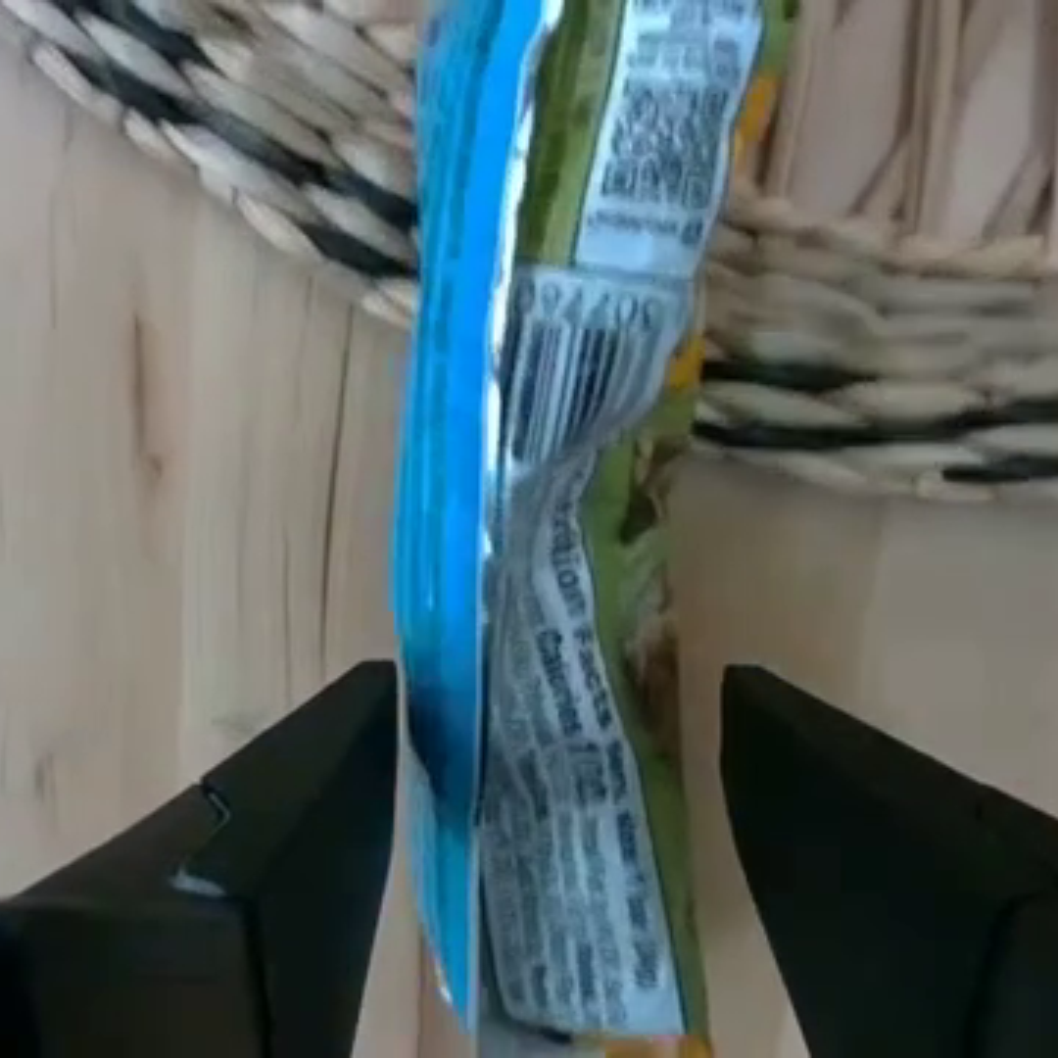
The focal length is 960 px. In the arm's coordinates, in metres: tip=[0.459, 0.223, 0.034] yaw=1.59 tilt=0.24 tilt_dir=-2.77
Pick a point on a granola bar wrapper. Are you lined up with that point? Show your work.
Granola bar wrapper: pixel (592, 98)
Spot straight below the gripper: (560, 704)
Error right in the picture: about 0.002 m
Error up in the picture: about 0.059 m
Picture right, in the arm's axes = (cos(yaw), sin(yaw)) = (cos(1.59), sin(1.59)) = (-0.019, 1.000)
Picture up, in the arm's axes = (-sin(yaw), cos(yaw)) = (-1.000, -0.019)
Move = error right * picture right + error up * picture up = 0.002 * (-0.019, 1.000) + 0.059 * (-1.000, -0.019) = (-0.059, 0.001) m
Goal = tip + move = (0.459, 0.223) + (-0.059, 0.001) = (0.400, 0.224) m
Distance to move = sqrt((-0.059)^2 + 0.001^2) = 0.059 m
Lined up (within 0.02 m)? 0.059 >= 0.02, so no
